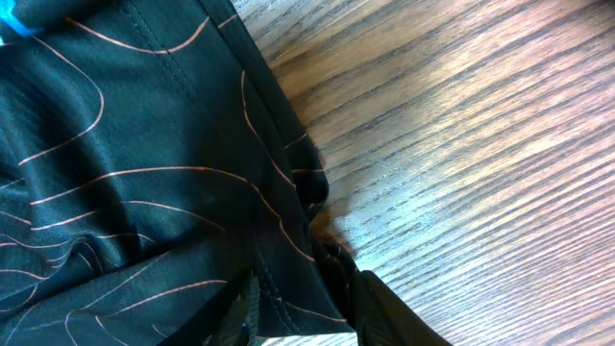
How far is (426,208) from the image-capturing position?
0.114 m

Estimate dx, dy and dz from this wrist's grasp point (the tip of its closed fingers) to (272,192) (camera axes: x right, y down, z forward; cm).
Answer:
(-1.1, -2.8, 1.3)

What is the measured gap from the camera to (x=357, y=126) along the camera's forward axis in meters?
0.101

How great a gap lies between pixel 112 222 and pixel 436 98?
0.392 ft

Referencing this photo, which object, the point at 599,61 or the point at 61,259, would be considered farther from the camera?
the point at 61,259

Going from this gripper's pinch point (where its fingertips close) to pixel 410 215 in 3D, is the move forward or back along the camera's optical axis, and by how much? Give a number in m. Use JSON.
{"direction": "forward", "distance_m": 0.020}

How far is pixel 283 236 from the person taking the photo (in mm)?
112

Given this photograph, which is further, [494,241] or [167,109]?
[494,241]

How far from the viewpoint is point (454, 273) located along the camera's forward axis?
12.6 cm

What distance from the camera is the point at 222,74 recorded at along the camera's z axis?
0.309 feet

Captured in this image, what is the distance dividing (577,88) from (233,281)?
0.120 meters

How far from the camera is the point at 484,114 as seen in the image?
10.1cm

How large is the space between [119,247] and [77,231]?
1.5 centimetres

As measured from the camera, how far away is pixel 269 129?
10.0cm

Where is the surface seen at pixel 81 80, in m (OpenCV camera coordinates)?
(-0.069, -0.028, 0.095)

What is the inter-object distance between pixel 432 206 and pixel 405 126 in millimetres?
33

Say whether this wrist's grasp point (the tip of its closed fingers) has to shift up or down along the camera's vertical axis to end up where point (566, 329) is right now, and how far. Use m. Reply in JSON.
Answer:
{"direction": "down", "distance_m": 0.037}

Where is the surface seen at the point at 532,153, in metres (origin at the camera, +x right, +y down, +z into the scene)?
(0.079, -0.006, 0.107)

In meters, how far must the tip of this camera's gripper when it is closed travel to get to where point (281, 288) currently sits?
0.025

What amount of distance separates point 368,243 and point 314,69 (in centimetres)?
6.7

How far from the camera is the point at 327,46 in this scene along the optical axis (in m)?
0.091

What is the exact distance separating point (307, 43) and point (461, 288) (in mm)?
115

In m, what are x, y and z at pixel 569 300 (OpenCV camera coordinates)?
(0.115, 0.056, 0.134)

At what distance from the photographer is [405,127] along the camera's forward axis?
102mm
